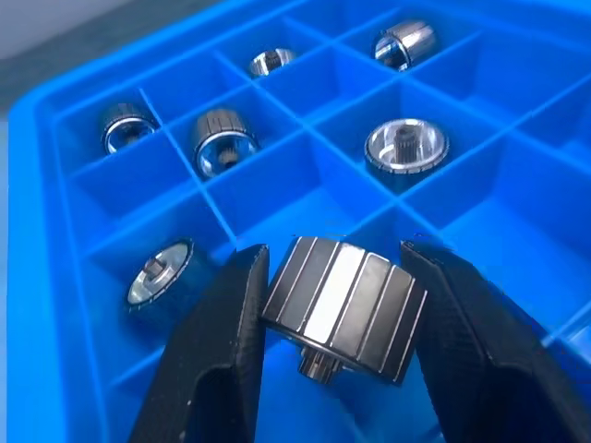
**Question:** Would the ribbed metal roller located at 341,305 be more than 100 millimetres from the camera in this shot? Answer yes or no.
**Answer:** no

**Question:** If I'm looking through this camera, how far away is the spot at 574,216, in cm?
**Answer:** 12.3

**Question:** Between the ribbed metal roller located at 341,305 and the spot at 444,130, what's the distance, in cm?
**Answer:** 11.2

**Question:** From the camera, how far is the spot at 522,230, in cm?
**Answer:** 14.1

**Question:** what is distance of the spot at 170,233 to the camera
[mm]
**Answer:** 155

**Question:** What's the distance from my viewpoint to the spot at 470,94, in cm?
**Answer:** 19.4

